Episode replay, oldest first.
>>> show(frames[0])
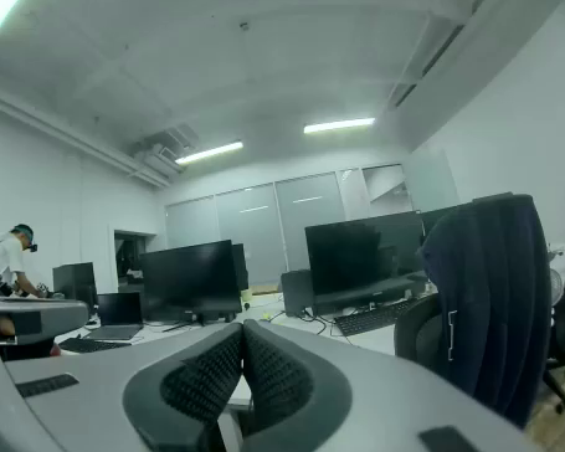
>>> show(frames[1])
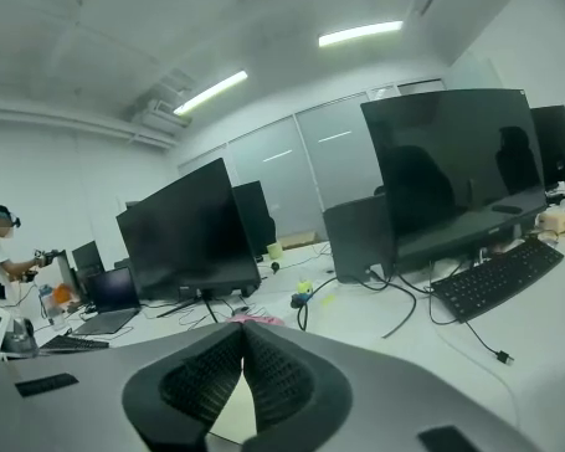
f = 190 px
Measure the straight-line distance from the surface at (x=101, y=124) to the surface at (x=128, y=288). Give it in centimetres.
The distance of the surface at (x=101, y=124) from the surface at (x=128, y=288) is about 276 centimeters.
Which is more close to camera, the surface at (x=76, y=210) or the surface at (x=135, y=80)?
Checking the surface at (x=76, y=210) against the surface at (x=135, y=80), the one with less depth is the surface at (x=76, y=210).
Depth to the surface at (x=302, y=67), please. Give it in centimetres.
The surface at (x=302, y=67) has a depth from the camera of 281 centimeters.
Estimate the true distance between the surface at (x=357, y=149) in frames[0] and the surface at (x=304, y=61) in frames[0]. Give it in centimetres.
The 3D distance between the surface at (x=357, y=149) in frames[0] and the surface at (x=304, y=61) in frames[0] comes to 211 centimeters.
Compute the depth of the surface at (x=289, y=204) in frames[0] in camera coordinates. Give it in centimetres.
Seen from the camera, the surface at (x=289, y=204) in frames[0] lies at a depth of 376 centimeters.
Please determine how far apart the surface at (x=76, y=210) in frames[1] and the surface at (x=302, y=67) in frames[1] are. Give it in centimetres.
Measured point to point, the surface at (x=76, y=210) in frames[1] and the surface at (x=302, y=67) in frames[1] are 424 centimeters apart.
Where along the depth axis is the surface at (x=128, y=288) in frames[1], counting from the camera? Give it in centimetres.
Looking through the camera, the surface at (x=128, y=288) in frames[1] is about 72 centimeters away.
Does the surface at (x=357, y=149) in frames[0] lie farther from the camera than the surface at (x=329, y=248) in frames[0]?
yes
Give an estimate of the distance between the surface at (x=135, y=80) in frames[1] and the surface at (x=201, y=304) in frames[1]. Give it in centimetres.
The direct distance between the surface at (x=135, y=80) in frames[1] and the surface at (x=201, y=304) in frames[1] works out to 350 centimeters.
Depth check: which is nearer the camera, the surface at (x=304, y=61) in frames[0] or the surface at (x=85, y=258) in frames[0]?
Out of the surface at (x=304, y=61) in frames[0] and the surface at (x=85, y=258) in frames[0], closest to the camera is the surface at (x=85, y=258) in frames[0].
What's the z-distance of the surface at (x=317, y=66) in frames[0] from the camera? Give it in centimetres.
By my estimate, the surface at (x=317, y=66) in frames[0] is 261 centimeters from the camera.
